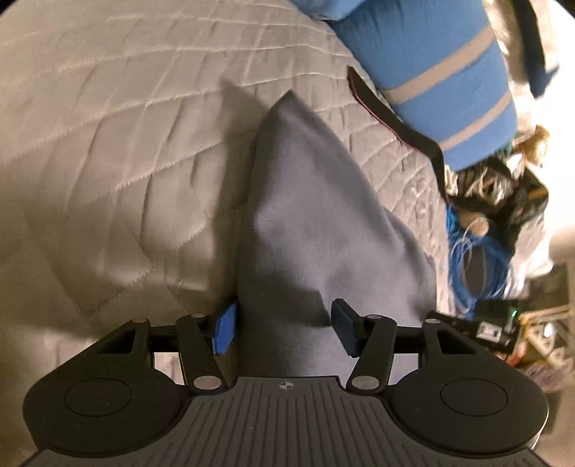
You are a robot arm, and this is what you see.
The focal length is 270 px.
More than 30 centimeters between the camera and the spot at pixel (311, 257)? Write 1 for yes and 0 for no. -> 0
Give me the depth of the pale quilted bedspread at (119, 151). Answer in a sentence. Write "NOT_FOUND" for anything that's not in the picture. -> It's roughly 11.6 centimeters from the lens.
